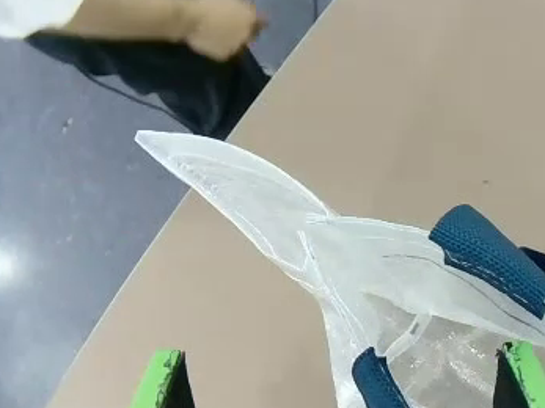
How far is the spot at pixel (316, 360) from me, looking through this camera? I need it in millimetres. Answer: 427 mm.
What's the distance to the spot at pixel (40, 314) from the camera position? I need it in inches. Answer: 63.0 in.
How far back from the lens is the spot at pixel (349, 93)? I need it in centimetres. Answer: 45.7 cm.
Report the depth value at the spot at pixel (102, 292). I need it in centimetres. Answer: 154.0 cm.
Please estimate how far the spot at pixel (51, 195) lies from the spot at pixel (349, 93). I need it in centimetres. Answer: 142.5 cm.
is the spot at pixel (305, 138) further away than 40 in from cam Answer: No.
